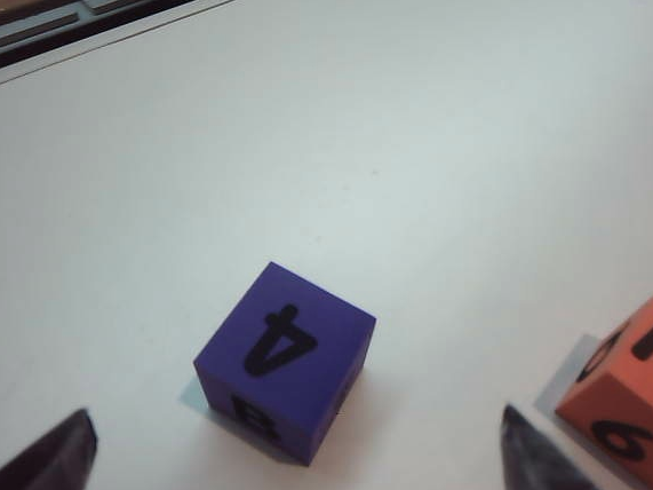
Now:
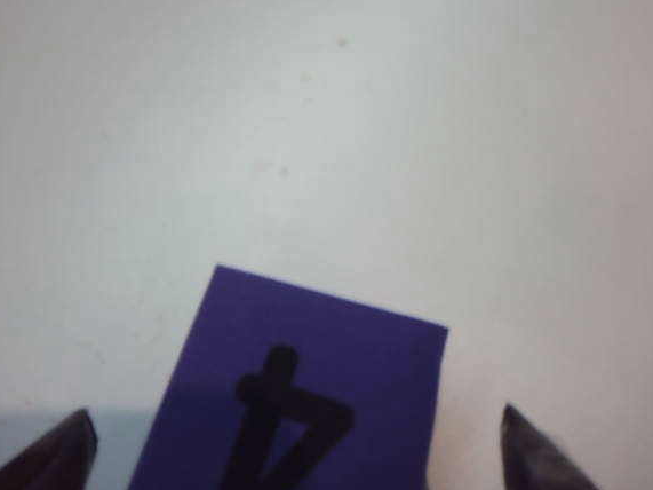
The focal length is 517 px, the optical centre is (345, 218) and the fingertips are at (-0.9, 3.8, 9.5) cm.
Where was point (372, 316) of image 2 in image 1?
[339, 302]
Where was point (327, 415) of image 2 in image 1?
[304, 340]
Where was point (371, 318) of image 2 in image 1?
[338, 303]
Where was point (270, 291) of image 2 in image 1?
[292, 279]
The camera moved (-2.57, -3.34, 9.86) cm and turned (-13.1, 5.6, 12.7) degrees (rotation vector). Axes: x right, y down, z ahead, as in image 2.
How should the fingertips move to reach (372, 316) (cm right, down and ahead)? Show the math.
Match in image 1: (339, 302)
Lens distortion: small
With the camera's turn undone = (339, 302) rotated by (13.1, -5.6, -12.7) degrees = (294, 189)
Parallax in y = 189 - 316 = -127 px
Pixels from centre = 189 - 218 = -29 px
Depth = (focal length * move down - pixels from centre * move ahead) / parallax = (517 * (-3.34) - (-29) * 9.86) / (-127) = (-1726.78 - (-285.94)) / (-127) = -1440.84 / (-127) = 11.3 cm
Right of the camera = (x - centre x) * depth / focal length = (372 - 345) * 11.3 / 517 = 0.6 cm
Down from the camera = (y - centre y) * depth / focal length = (316 - 218) * 11.3 / 517 = 2.1 cm
From the fingertips = (right, down, depth) - fingertips = (0.6, 2.1, 11.3) - (-0.9, 3.8, 9.5) = (1.5, -1.7, 1.8) cm
If I closed now, would that point be between the fingertips? no
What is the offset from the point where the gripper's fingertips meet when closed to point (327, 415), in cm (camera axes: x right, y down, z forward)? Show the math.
Match in image 1: (304, 340)
Lens distortion: small
With the camera's turn undone = (304, 340) rotated by (13.1, -5.6, -12.7) degrees = (269, 232)
Parallax in y = 232 - 415 = -183 px
Pixels from centre = 232 - 218 = 14 px
Depth = (focal length * move down - pixels from centre * move ahead) / parallax = (517 * (-3.34) - 14 * 9.86) / (-183) = (-1726.78 - 138.04) / (-183) = -1864.82 / (-183) = 10.2 cm
Right of the camera = (x - centre x) * depth / focal length = (327 - 345) * 10.2 / 517 = -0.4 cm
Down from the camera = (y - centre y) * depth / focal length = (415 - 218) * 10.2 / 517 = 3.9 cm
From the fingertips = (right, down, depth) - fingertips = (-0.4, 3.9, 10.2) - (-0.9, 3.8, 9.5) = (0.5, 0.1, 0.7) cm
If I closed now, would that point be between the fingertips? maybe
